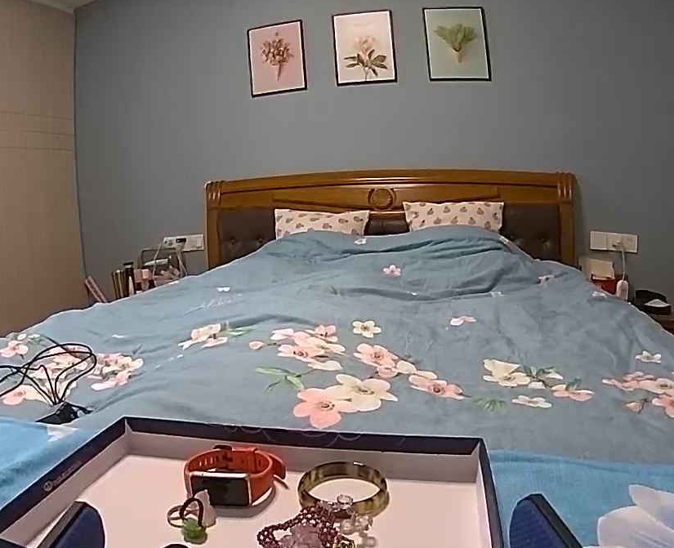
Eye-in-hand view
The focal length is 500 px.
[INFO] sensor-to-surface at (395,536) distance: 27.6 cm
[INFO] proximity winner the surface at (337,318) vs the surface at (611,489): The surface at (611,489)
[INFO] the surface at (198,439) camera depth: 37.8 cm
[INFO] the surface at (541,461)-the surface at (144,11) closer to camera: The surface at (541,461)
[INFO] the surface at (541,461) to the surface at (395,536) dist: 13.8 cm
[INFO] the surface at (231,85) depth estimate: 250.0 cm
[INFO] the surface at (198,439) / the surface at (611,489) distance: 32.5 cm
